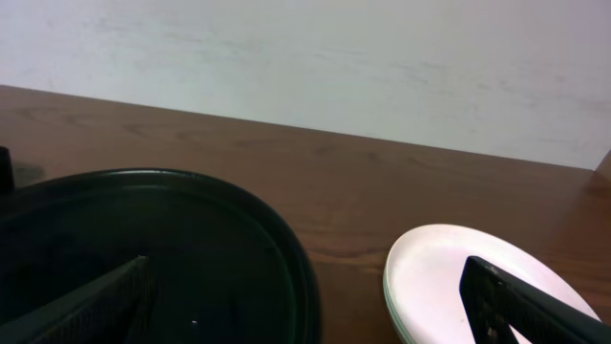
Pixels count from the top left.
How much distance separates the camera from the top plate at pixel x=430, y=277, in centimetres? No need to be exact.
Roughly 31 cm from the viewpoint.

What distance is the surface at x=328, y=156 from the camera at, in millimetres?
Close to 532 mm.

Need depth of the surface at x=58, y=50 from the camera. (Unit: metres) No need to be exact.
Roughly 0.58 m from the viewpoint.

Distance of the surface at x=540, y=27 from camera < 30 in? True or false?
true

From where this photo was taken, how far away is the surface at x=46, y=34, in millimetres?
About 571 mm from the camera.

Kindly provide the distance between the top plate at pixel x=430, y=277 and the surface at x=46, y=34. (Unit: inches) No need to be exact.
About 30 in.

